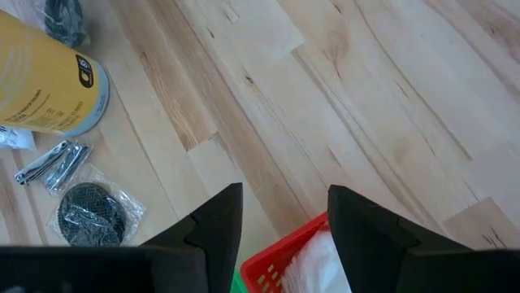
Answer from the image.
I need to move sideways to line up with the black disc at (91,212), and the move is 8 inches left.
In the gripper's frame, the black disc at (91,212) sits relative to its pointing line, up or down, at 5 inches down.
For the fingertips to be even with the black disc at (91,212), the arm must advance 6 inches.
